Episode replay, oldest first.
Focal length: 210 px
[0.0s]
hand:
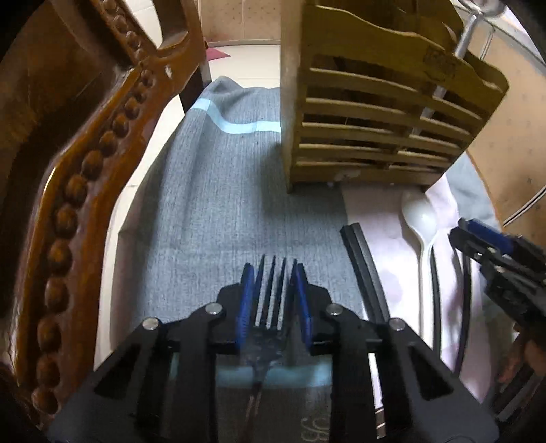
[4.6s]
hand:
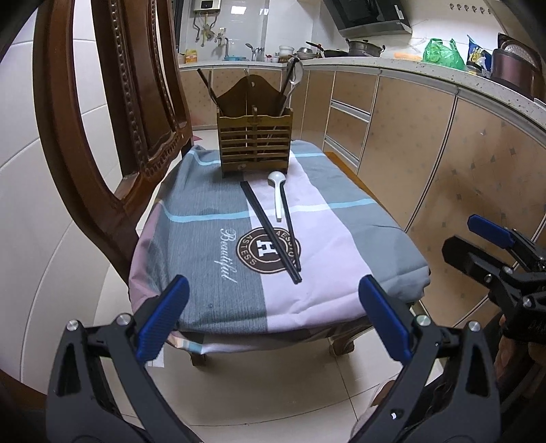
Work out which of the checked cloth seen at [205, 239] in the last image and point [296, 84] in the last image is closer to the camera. the checked cloth seen at [205, 239] in the last image
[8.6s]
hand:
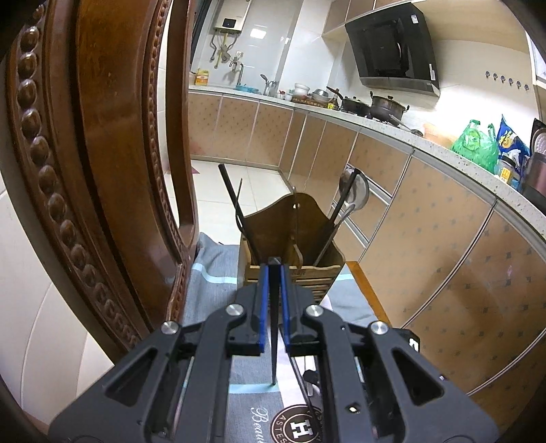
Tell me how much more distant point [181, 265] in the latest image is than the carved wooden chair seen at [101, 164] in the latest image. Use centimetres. By about 16.3 cm.
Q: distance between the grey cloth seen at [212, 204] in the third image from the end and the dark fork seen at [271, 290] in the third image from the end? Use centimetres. Roughly 7.3 cm in a straight line.
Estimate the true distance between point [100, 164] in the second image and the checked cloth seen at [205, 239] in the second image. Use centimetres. 74.9 cm or so.
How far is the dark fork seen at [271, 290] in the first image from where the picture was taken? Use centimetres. Estimated at 12.1 cm.
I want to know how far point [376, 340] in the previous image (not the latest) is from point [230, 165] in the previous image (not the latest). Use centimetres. It comes to 66.8 cm.
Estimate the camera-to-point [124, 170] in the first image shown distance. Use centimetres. It's roughly 7.9 cm from the lens.
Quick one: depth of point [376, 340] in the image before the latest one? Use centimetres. Approximately 53.0 cm.
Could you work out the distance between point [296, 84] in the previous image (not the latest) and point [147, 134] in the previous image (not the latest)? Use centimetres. roughly 31.2 cm
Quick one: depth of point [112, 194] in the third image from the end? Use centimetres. 7.1 cm.
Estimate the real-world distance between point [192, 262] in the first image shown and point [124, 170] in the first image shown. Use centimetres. Roughly 7.2 cm.
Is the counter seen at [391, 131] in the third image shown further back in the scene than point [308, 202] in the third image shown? yes
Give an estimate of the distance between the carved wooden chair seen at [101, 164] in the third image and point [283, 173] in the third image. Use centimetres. Straight line: 209.8 cm.
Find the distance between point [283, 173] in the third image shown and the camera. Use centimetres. 214.0 cm from the camera.
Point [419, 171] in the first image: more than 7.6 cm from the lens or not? yes
